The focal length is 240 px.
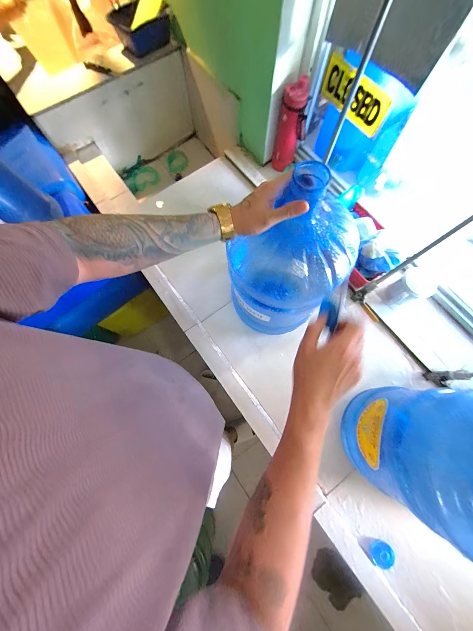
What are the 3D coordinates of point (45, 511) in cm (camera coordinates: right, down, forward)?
(-12.4, 12.7, 15.7)

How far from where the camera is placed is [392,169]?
710mm

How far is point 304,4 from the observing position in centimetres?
58.8

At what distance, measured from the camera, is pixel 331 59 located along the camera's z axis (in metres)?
0.664

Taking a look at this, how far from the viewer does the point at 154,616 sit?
0.548 ft

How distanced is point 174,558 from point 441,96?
3.087 feet

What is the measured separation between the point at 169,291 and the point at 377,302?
68.6cm

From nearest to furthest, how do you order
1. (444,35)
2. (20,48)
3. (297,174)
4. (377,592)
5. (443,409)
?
(297,174) < (443,409) < (444,35) < (377,592) < (20,48)

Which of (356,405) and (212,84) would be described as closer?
(356,405)

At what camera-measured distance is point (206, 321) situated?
778mm

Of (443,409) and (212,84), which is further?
(212,84)

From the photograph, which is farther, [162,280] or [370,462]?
[162,280]

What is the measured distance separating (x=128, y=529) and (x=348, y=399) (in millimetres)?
643

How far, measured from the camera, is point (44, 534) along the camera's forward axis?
148 millimetres

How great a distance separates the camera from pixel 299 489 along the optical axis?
0.278 m

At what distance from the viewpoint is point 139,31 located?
808mm

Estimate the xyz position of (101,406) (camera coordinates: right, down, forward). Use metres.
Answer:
(-0.144, 0.097, 0.257)

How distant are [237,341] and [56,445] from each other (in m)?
0.594

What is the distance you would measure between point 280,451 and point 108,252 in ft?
1.132

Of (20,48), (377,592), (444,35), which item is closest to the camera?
(444,35)

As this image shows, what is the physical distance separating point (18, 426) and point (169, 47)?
1.292m

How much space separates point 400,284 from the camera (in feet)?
2.446

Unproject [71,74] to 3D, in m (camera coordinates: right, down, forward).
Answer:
(-0.562, -0.821, 0.821)
